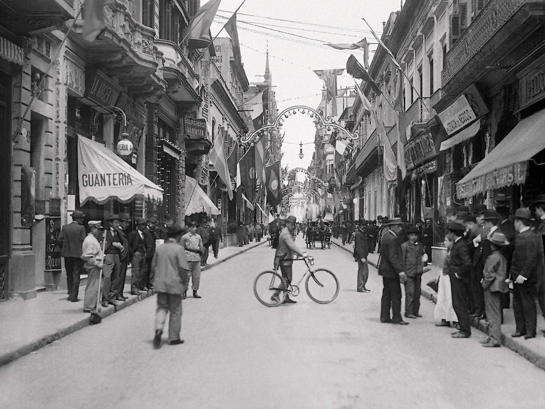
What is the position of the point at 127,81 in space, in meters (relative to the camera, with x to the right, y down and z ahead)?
(-4.43, -3.75, 20.51)

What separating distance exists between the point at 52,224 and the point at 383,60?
26.4 metres

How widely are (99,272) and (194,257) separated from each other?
3459mm

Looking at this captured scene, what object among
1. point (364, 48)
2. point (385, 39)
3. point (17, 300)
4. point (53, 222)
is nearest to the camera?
point (17, 300)

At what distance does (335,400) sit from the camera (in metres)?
6.05

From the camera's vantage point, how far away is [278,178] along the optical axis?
6466 centimetres

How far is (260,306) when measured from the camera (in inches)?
525

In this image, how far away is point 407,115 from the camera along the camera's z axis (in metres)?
28.2

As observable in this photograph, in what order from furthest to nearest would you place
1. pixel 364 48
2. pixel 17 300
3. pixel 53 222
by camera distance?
1. pixel 364 48
2. pixel 53 222
3. pixel 17 300

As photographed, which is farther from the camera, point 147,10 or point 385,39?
point 385,39

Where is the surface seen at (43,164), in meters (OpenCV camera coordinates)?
(-5.16, -0.89, 15.20)

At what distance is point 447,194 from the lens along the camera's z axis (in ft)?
71.7

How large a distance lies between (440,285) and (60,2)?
863 cm

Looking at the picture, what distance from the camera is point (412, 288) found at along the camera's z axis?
1183cm

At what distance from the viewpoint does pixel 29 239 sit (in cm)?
1419

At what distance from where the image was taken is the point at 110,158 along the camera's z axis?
18.1 m

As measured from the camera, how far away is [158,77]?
2193 cm

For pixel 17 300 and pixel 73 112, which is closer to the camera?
pixel 17 300

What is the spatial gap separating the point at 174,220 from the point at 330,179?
177 ft

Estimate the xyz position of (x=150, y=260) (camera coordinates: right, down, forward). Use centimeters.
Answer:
(-276, 128, 1525)

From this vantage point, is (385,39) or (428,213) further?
(385,39)

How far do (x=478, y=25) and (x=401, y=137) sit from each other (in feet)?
29.8

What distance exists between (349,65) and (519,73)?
12.6 metres
